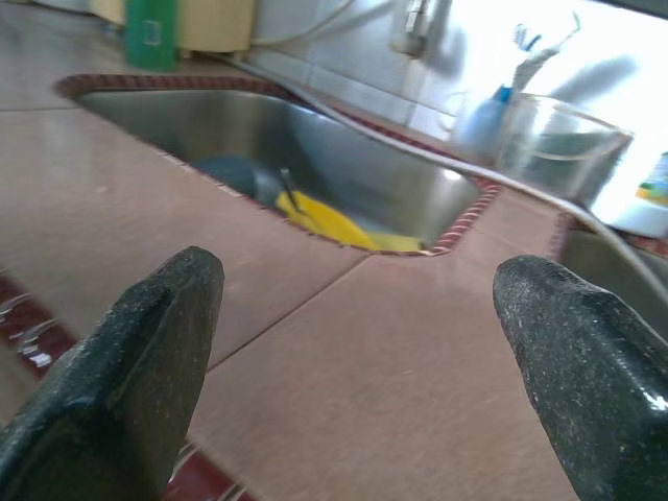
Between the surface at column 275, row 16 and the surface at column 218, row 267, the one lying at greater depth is the surface at column 275, row 16.
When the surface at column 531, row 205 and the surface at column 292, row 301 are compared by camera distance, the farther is the surface at column 531, row 205.
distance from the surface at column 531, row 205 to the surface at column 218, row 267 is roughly 0.44 m
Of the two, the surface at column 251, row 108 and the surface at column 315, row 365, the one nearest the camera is the surface at column 315, row 365.
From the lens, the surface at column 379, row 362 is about 0.19 m away.
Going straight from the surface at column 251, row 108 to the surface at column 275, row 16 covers 0.19 m.
